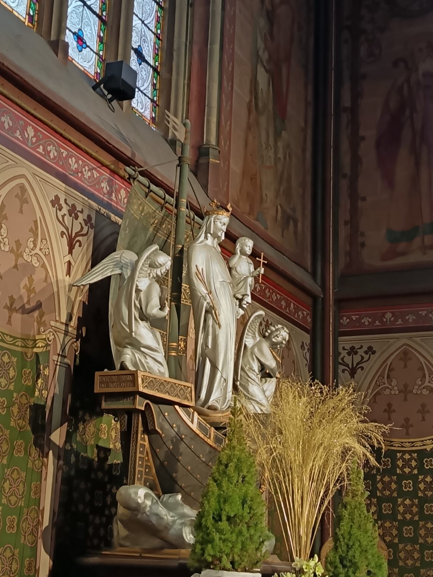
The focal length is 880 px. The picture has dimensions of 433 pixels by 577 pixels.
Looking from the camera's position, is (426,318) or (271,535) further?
(426,318)

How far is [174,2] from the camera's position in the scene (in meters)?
8.74

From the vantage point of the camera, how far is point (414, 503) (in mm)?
9714

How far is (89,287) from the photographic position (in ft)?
21.0

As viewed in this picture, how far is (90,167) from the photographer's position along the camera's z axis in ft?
21.7

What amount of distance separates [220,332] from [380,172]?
5495 mm

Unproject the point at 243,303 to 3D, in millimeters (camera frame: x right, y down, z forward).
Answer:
(217, 123, 7098)

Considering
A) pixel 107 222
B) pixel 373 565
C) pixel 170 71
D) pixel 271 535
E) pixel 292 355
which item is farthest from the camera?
pixel 292 355

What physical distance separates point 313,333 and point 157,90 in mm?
3845

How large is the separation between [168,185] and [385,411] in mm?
4291

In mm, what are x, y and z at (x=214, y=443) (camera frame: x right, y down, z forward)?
(-11, 1020, 5790)

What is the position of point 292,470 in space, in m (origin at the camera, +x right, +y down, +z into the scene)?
(0.48, 1.15, 5.57)

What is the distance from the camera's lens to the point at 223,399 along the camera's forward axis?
20.9ft

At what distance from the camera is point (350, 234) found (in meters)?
11.2

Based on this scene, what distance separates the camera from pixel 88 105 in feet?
22.1

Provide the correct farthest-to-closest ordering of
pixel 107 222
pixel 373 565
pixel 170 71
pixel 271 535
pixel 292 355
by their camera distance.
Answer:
pixel 292 355, pixel 170 71, pixel 107 222, pixel 373 565, pixel 271 535

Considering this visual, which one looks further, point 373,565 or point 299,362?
point 299,362

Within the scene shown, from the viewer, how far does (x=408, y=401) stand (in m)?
10.2

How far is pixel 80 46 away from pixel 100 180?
1237 millimetres

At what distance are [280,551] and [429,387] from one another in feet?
9.07

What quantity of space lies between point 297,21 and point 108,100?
5.11 metres

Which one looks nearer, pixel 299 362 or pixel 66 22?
pixel 66 22

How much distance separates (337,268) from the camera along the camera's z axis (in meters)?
11.1
